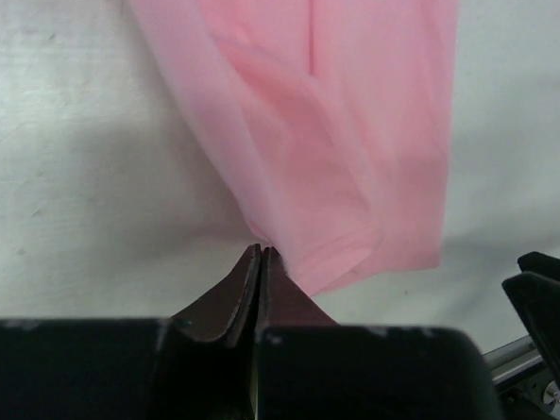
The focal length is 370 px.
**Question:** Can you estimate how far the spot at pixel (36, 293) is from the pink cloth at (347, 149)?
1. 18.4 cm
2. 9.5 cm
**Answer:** 1

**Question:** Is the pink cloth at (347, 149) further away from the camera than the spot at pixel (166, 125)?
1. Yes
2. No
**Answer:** 1

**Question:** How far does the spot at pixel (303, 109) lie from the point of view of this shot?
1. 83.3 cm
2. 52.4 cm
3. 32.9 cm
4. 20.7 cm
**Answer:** 4

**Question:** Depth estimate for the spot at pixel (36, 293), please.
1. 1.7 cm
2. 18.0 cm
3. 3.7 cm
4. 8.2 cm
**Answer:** 2

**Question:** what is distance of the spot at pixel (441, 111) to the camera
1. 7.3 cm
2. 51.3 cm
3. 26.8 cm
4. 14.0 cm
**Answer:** 3

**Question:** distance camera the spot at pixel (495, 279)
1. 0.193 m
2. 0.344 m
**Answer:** 2

